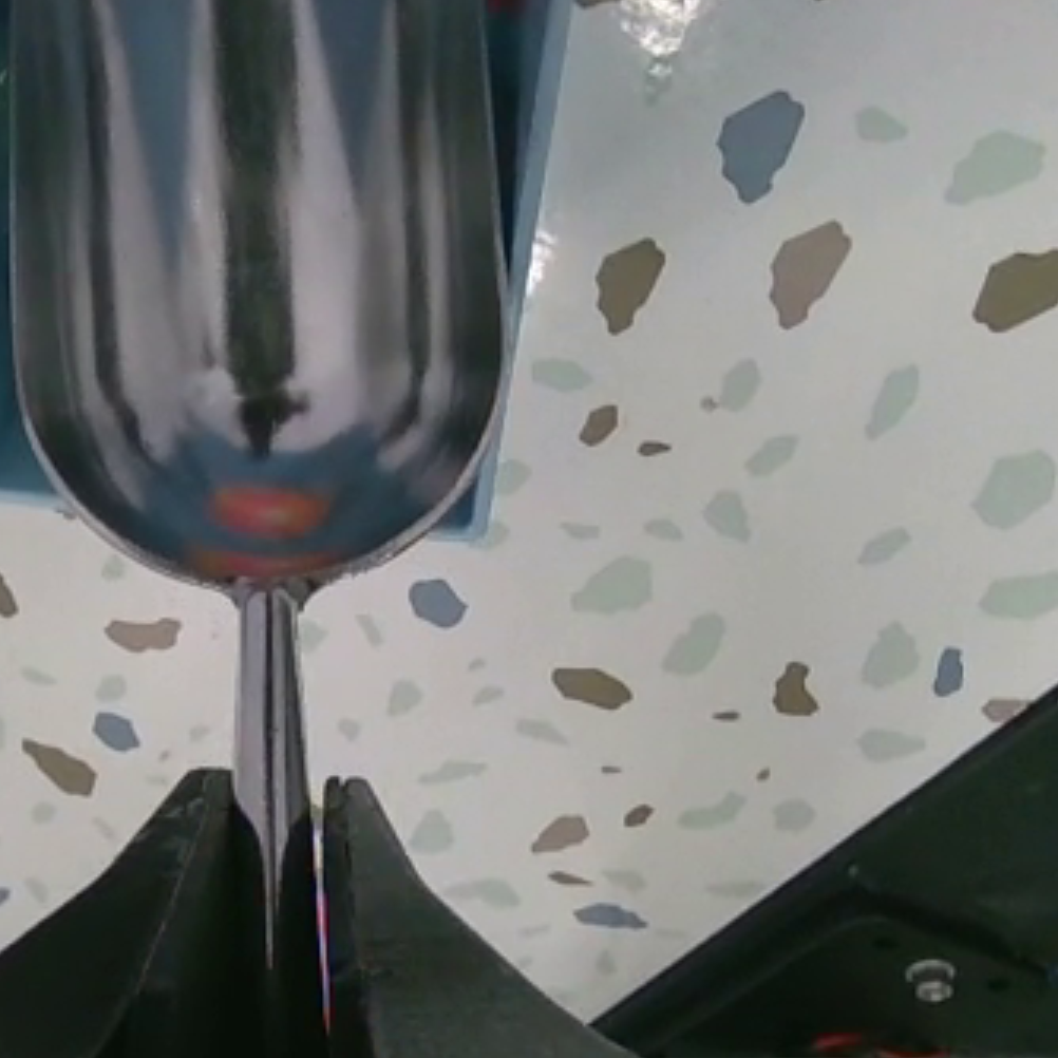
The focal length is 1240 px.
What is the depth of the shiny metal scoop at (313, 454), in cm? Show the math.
Physical span ≈ 4.7 cm
Endpoints: (42, 454), (479, 454)
Span in the image = 479 − 42 = 437 px
Depth = focal length × physical span / span in the image = 1240 × 4.7 / 437 = 13.3 cm
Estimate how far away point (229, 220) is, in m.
0.123
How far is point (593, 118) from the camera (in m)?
0.202
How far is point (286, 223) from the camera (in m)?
0.123
